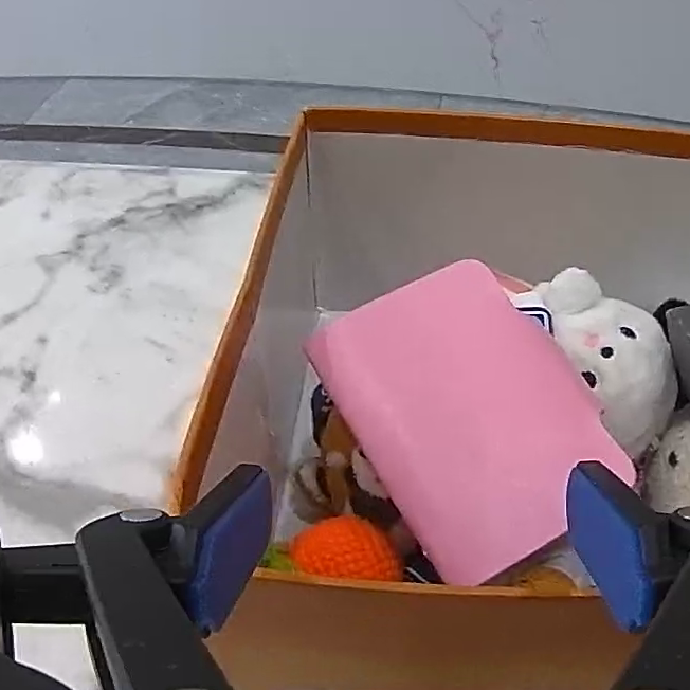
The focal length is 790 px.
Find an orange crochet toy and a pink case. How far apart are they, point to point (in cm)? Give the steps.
Orange crochet toy: at (344, 549), depth: about 24.4 cm
Pink case: at (458, 417), depth: about 25.2 cm
Difference in the image plane: about 5.6 cm
Depth difference = 25.2 - 24.4 = 0.8 cm
Straight-line distance = sqrt(difference in the image plane^2 + depth difference^2) = sqrt(5.6^2 + 0.8^2) = 5.7 cm
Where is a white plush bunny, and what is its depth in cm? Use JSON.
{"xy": [617, 348], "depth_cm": 29.3}
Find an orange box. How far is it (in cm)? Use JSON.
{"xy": [252, 327], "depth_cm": 25.2}
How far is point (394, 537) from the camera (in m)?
0.26
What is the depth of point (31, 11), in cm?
141.4
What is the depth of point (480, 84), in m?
1.45
